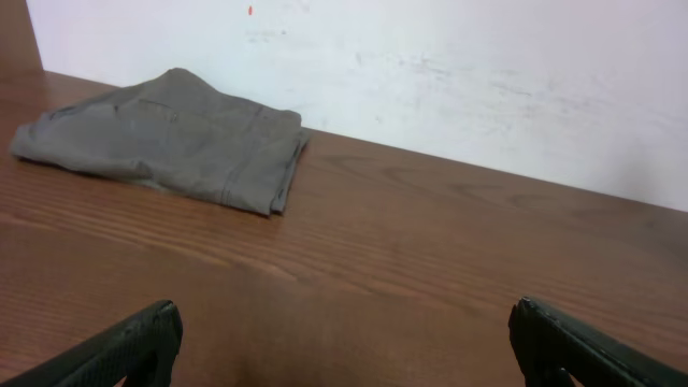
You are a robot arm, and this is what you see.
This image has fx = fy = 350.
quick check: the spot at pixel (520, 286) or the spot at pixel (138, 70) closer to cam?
spot at pixel (520, 286)
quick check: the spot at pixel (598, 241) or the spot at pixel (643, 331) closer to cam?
spot at pixel (643, 331)
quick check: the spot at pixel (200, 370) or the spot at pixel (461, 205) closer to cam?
spot at pixel (200, 370)
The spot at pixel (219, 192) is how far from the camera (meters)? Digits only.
0.371
